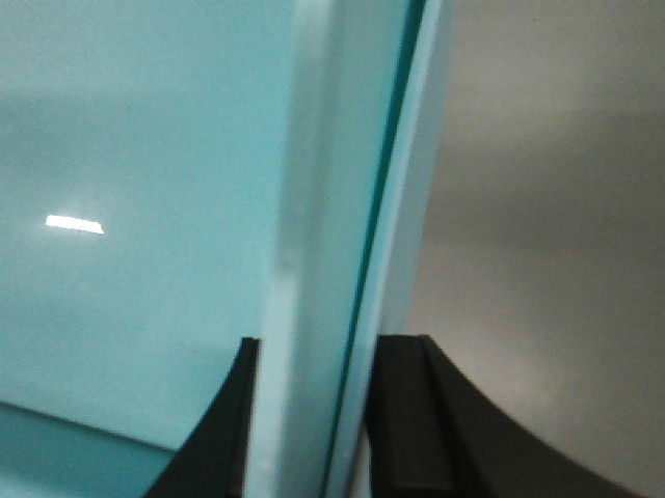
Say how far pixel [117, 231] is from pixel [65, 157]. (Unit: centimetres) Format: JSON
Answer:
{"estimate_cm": 3.4}
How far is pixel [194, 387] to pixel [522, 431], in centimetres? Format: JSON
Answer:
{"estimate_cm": 12.2}
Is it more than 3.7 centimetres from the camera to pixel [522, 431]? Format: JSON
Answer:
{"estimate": true}
